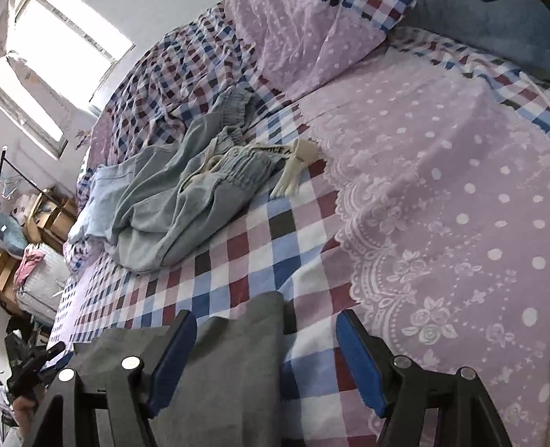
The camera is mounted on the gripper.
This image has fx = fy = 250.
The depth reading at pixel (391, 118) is 222 millimetres.
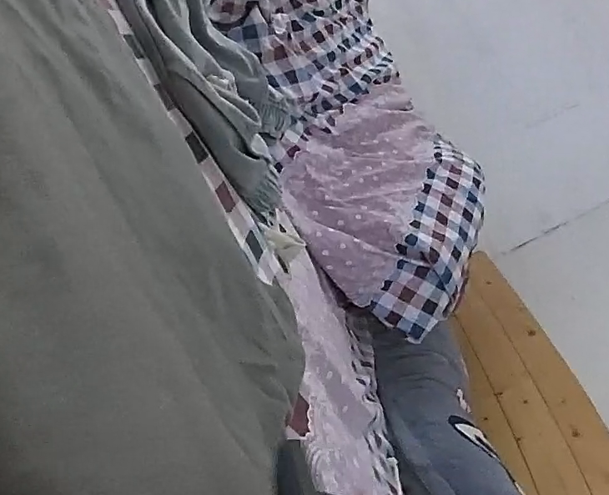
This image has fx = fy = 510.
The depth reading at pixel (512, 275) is 1550 millimetres.
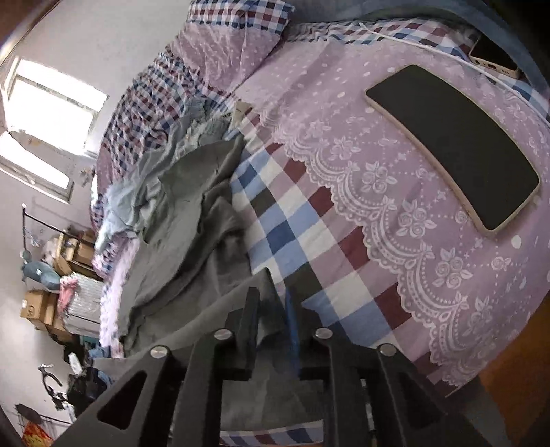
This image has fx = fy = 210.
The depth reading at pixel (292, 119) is 228 millimetres.
